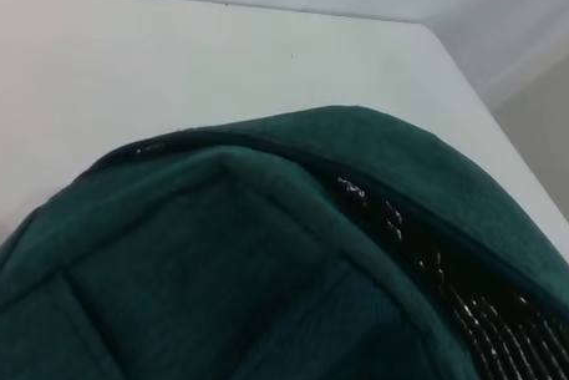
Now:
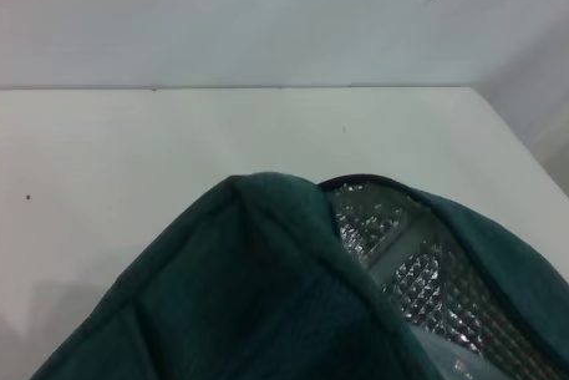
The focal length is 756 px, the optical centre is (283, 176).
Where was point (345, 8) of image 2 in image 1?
out of view
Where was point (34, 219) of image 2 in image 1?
out of view
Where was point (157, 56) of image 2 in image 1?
out of view
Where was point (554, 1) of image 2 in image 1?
out of view
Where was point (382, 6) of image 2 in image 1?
out of view
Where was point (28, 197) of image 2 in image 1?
out of view
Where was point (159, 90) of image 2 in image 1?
out of view
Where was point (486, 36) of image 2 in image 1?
out of view
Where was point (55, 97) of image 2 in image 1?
out of view
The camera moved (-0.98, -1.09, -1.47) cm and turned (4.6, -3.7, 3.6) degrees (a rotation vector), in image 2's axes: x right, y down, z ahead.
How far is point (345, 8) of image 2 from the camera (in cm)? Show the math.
Match in image 1: out of view, so can't triangulate
Depth by eye ≈ 54.0 cm
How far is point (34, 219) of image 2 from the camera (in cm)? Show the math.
Match in image 1: out of view, so can't triangulate
Depth by eye ≈ 36.3 cm
